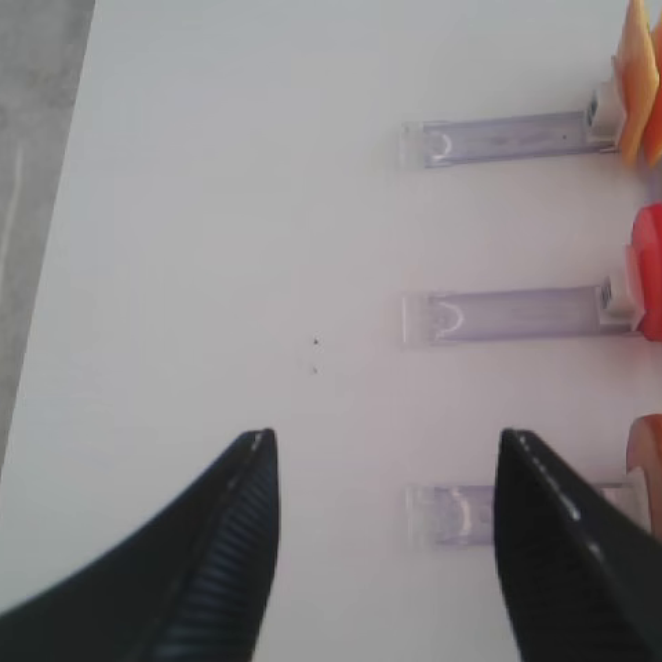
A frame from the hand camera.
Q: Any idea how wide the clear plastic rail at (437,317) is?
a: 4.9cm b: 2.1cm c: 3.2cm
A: c
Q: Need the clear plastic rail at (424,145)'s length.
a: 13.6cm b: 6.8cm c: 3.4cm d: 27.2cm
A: a
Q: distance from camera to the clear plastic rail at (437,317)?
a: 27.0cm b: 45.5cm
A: b
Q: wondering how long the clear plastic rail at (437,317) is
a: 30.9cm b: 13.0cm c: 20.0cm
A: b
